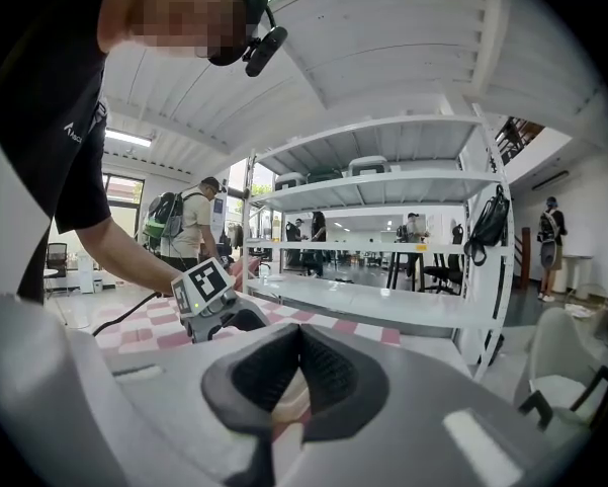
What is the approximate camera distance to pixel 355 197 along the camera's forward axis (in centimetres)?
134.1

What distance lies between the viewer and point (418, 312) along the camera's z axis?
81.2 centimetres

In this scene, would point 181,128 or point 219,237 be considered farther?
point 219,237

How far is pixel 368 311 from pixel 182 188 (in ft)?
17.04

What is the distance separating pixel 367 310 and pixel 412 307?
0.36 meters

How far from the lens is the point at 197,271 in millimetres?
218

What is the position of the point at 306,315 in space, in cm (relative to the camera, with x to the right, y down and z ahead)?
(0.8, 24.4, 48.8)

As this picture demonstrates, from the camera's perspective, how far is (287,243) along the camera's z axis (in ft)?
3.93

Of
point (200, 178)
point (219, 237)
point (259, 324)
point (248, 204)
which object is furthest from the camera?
point (219, 237)

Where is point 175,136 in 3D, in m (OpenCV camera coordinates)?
(-2.405, -2.058, 2.014)

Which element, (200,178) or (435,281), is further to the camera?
(200,178)

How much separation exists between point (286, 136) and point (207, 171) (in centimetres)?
239.5

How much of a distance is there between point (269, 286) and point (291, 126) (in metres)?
2.24

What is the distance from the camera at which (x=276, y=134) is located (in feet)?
6.94

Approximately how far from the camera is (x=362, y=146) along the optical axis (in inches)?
46.77

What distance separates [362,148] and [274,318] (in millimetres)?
1485

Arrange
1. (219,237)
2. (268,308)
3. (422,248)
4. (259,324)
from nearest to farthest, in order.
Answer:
(259,324)
(268,308)
(422,248)
(219,237)

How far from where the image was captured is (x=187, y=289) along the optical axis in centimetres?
19.6

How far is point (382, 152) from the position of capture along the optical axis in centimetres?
124.2

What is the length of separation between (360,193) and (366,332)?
43.46 inches

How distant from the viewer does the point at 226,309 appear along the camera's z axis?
0.25 meters

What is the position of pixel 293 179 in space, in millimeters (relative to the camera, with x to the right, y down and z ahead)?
(-96, -619, 1420)

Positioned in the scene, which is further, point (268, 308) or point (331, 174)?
point (331, 174)
